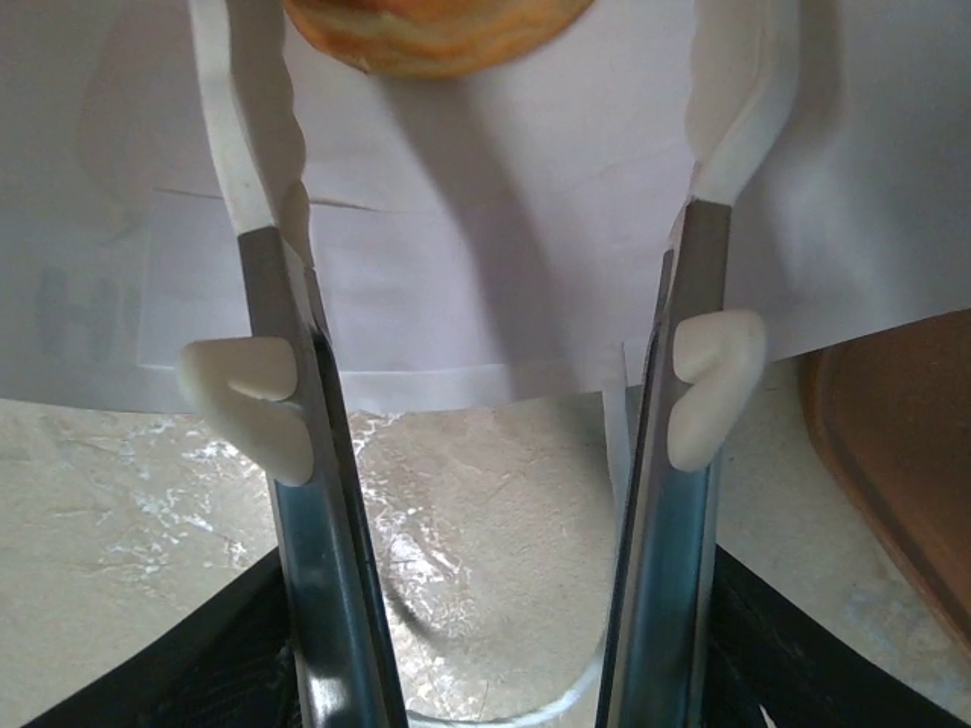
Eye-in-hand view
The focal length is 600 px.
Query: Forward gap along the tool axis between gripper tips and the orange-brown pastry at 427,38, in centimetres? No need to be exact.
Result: About 11 cm.
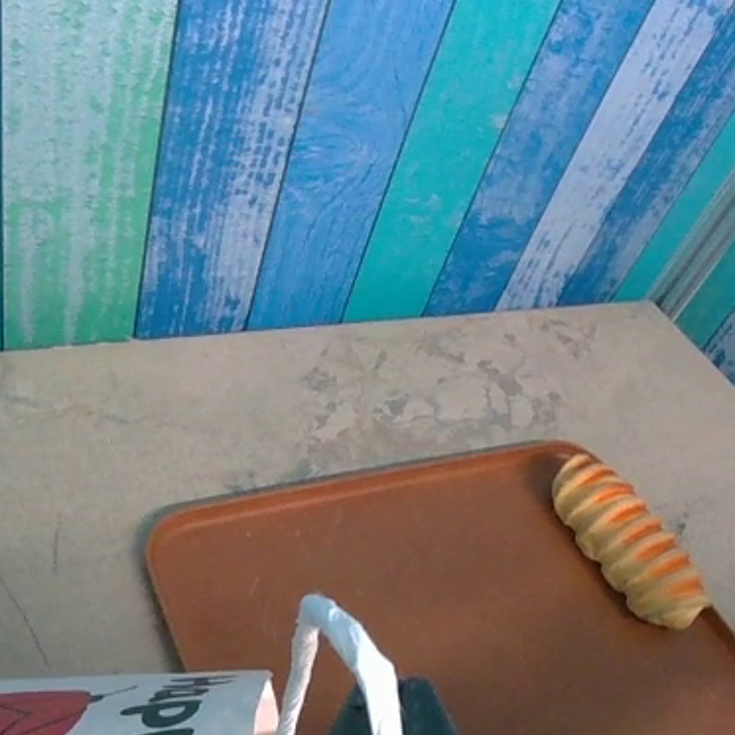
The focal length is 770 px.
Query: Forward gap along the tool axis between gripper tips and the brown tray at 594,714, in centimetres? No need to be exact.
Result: About 28 cm.
